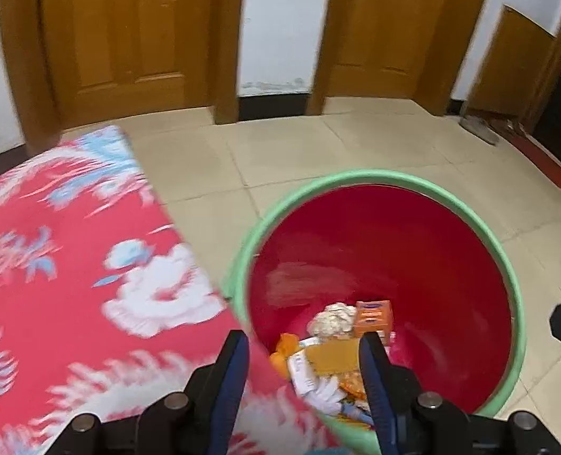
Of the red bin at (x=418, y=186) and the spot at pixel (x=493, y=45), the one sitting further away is the spot at pixel (x=493, y=45).
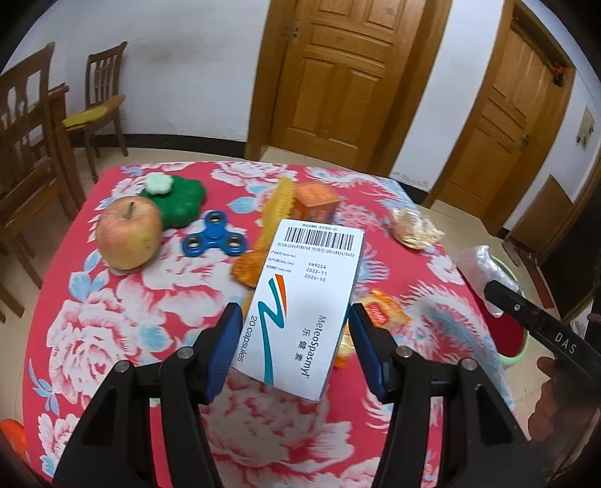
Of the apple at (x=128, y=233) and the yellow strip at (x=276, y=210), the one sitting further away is the yellow strip.
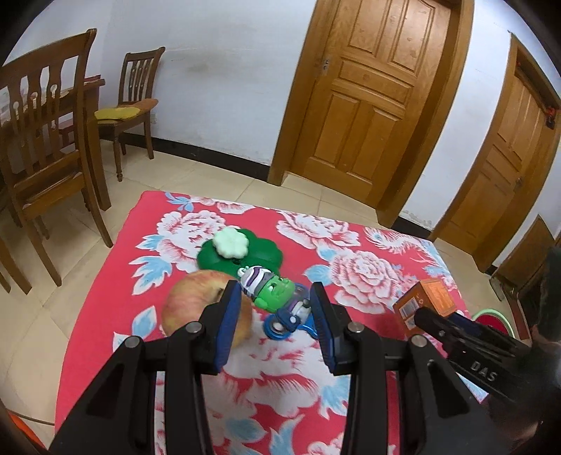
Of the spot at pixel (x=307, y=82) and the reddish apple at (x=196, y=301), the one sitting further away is the spot at pixel (x=307, y=82).
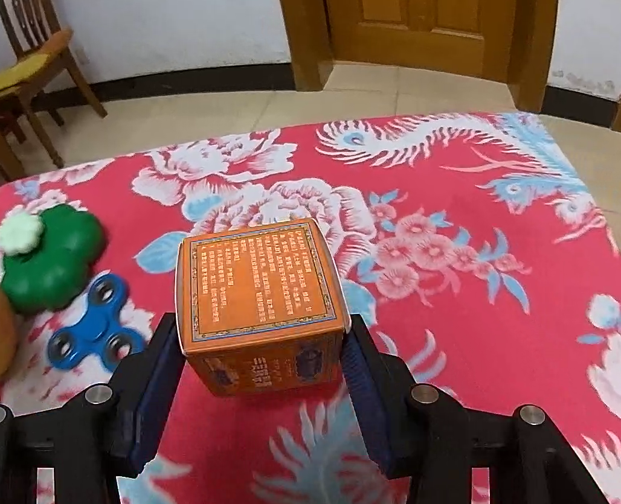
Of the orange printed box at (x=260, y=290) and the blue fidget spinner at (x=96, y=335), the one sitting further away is the blue fidget spinner.
